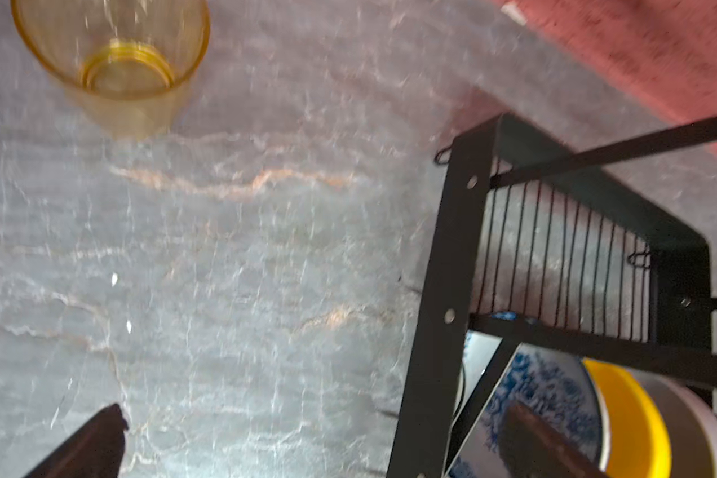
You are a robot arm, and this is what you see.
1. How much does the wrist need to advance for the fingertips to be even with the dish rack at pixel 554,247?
26.4 centimetres
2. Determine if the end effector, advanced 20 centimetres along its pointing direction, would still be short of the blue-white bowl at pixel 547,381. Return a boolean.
false
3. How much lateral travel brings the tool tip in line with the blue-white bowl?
right 17.0 centimetres
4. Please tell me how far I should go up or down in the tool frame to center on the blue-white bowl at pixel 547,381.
down 13.7 centimetres
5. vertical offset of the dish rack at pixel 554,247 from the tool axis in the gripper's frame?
down 11.8 centimetres
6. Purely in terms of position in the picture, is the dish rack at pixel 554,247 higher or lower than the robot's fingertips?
higher
